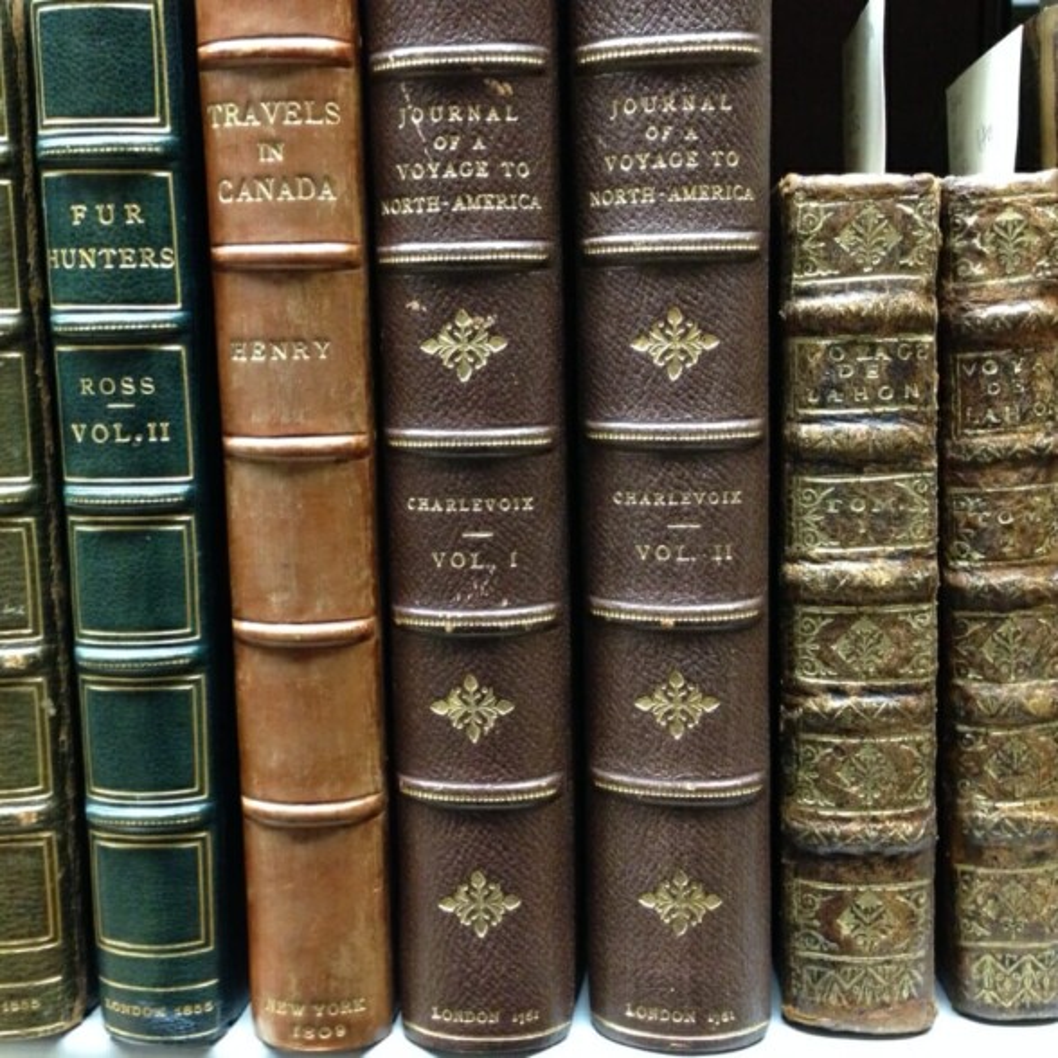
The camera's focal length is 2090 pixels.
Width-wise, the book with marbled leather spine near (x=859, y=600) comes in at 2.8 cm.
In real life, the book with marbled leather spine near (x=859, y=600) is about 16.5 cm long.
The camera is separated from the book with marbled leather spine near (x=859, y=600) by 40.2 cm.
